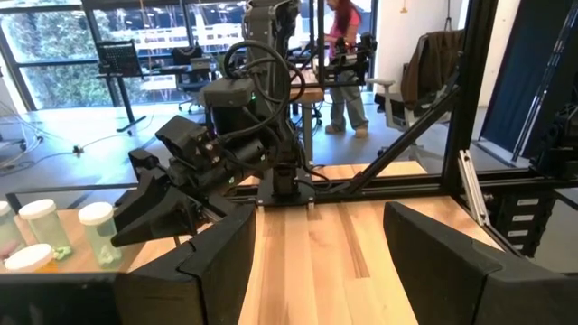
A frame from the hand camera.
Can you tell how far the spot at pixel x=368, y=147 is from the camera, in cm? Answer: About 287.6 centimeters from the camera.
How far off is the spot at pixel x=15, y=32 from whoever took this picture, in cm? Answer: Maybe 381.9 centimeters.
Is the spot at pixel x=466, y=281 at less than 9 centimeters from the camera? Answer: yep
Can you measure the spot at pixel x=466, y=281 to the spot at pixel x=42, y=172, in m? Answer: Estimated: 3.617 meters.
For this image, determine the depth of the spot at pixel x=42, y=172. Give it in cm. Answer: The depth is 275.6 centimeters.
